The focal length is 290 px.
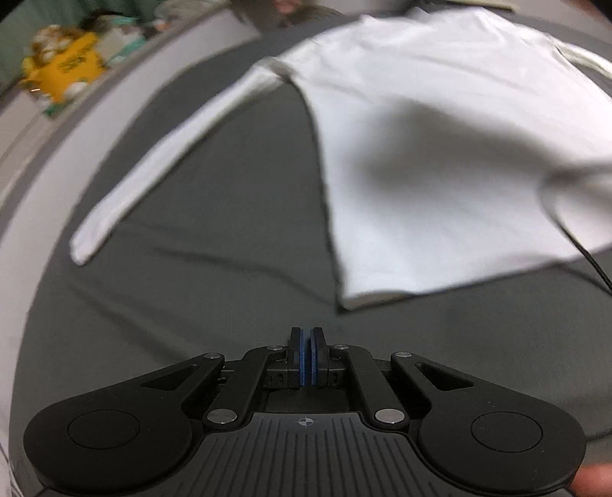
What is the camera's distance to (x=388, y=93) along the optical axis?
23.6 cm

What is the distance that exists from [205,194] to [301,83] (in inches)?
7.18

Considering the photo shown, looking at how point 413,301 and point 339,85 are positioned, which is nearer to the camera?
point 413,301

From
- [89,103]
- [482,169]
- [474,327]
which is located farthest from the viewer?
[89,103]

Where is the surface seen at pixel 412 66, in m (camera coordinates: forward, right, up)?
(0.256, 0.122, 0.234)

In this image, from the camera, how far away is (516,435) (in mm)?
45

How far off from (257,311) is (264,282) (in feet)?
0.060

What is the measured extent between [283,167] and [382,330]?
0.149 m

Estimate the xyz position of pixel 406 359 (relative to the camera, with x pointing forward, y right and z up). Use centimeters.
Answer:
(9.3, 3.4, -3.0)

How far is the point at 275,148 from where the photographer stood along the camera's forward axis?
237mm

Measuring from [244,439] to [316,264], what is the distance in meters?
0.121

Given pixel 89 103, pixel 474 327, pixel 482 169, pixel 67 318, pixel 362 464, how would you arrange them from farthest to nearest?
1. pixel 89 103
2. pixel 67 318
3. pixel 482 169
4. pixel 474 327
5. pixel 362 464

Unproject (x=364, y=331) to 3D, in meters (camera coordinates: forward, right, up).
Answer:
(0.141, 0.029, -0.030)

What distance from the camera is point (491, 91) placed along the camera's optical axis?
204 mm

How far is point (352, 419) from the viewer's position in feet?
0.205

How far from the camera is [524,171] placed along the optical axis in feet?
0.504

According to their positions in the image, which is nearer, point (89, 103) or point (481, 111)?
point (481, 111)

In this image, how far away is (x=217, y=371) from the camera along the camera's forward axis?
0.088 m

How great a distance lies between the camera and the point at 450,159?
176mm

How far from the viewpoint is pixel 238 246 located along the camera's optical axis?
0.192 metres

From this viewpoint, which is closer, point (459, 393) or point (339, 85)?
point (459, 393)

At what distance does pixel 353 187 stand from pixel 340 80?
178 millimetres

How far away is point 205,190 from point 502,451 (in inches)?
10.17
